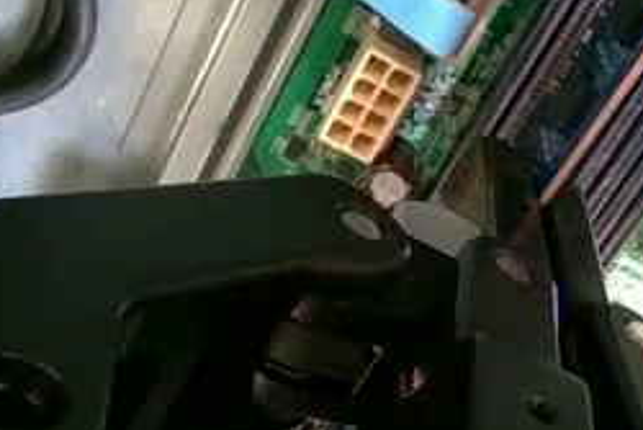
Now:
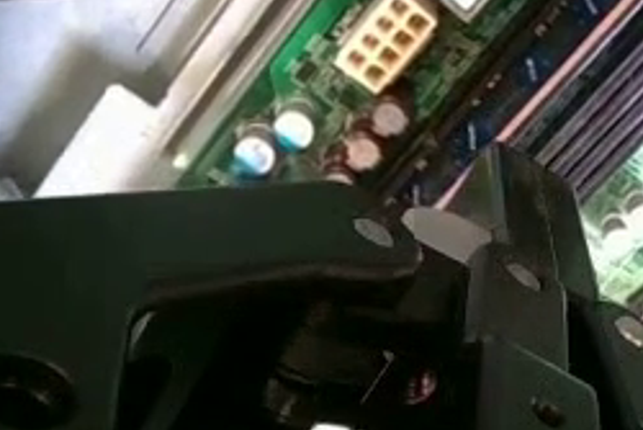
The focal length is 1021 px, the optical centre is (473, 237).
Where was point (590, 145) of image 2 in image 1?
[621, 178]
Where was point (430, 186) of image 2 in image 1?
hidden
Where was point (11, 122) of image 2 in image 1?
hidden
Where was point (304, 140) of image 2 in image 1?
hidden
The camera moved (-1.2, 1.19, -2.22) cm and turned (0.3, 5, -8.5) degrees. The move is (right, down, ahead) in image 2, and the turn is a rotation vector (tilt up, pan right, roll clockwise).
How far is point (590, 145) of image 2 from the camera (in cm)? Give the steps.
Match in image 1: (621, 178)
Lens distortion: small
Corrected for the turn = (621, 178) rotated by (-0.3, -5, 8.5) degrees = (538, 200)
Shift in y = 200 − 145 = 55 px
Pixels from centre = 200 − 237 = -37 px
Depth = (focal length × move down − pixels from centre × move ahead) ÷ shift = (1021 × 1.19 − (-37) × (-2.22)) ÷ 55 = (1214.99 − 82.14) ÷ 55 = 1132.85 ÷ 55 = 20.6 cm
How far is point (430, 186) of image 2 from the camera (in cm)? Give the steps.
Match in image 1: hidden, so can't triangulate
Estimated depth ≈ 18.6 cm
